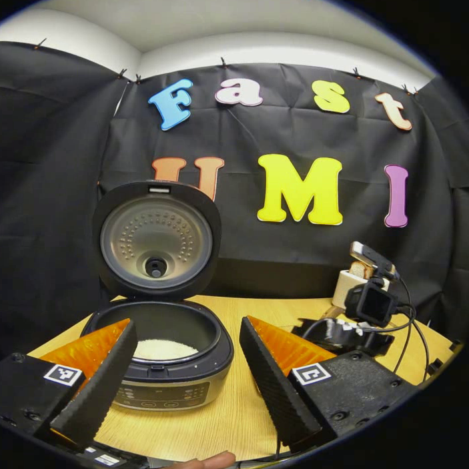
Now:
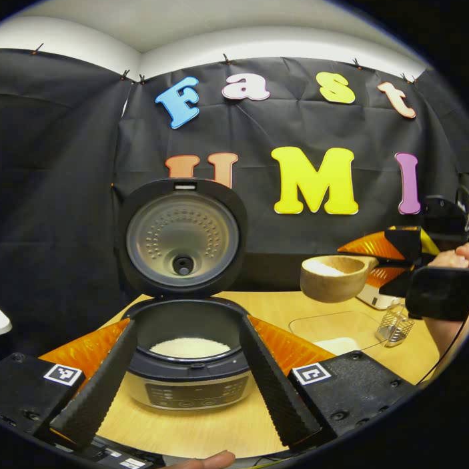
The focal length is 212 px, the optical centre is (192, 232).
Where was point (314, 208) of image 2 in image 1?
[297, 217]
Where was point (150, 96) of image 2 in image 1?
[144, 96]
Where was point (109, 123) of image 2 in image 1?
[101, 121]
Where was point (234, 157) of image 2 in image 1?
[221, 162]
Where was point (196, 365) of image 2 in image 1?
[156, 366]
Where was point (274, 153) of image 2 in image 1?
[261, 160]
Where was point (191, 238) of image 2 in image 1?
[165, 241]
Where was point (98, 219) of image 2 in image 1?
[81, 217]
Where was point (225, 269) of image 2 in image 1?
[198, 273]
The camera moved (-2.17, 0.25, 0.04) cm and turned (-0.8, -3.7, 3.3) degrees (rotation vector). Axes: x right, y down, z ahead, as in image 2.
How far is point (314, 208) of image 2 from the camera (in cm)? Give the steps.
Match in image 1: (297, 217)
Lens distortion: too large to triangulate
Estimated depth ≈ 67.2 cm
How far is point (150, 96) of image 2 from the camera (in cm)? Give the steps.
Match in image 1: (144, 96)
Lens distortion: too large to triangulate
Estimated depth ≈ 91.0 cm
